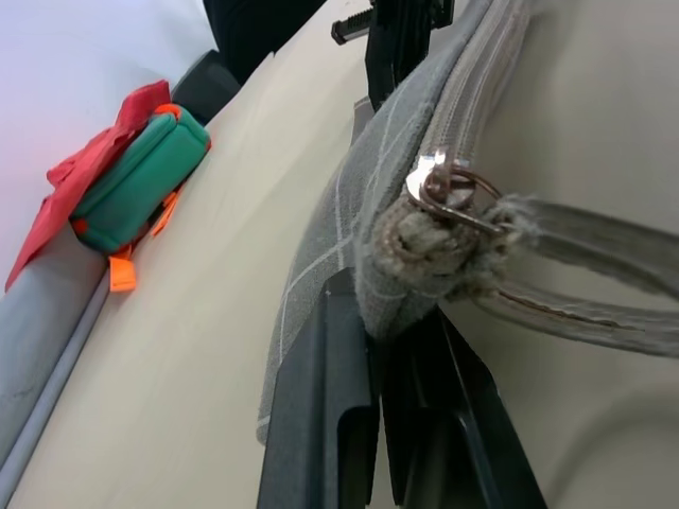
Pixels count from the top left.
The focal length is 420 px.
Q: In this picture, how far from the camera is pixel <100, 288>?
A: Its depth is about 57.7 centimeters.
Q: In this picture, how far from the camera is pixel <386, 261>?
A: Its depth is about 6.0 centimeters.
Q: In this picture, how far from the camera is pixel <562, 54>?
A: Its depth is about 17.6 centimeters.
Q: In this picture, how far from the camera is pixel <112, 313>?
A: Its depth is about 52.3 centimeters.
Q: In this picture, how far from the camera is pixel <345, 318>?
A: Its depth is about 6.8 centimeters.
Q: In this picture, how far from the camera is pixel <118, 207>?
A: Its depth is about 57.4 centimeters.
